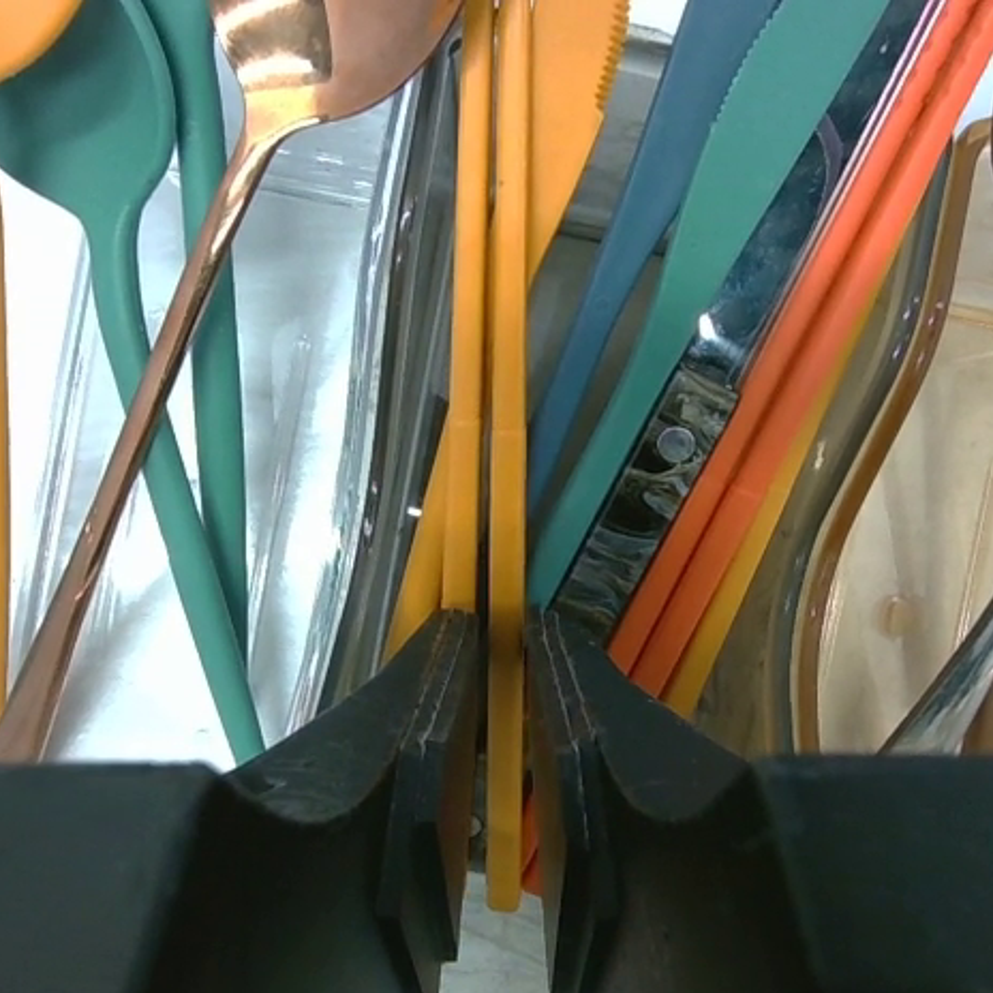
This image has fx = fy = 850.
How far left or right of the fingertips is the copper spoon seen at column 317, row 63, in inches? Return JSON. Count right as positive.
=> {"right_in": -0.8}
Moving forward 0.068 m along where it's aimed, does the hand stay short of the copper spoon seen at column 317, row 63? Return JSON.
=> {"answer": false}
